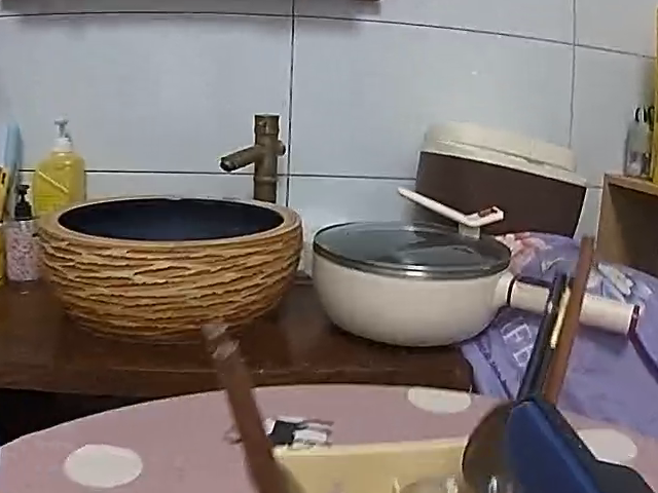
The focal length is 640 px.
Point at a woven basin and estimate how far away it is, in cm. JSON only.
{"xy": [155, 269], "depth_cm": 75.0}
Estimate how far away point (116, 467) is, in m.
0.522
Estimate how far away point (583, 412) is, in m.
0.701
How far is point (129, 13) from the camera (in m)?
1.111
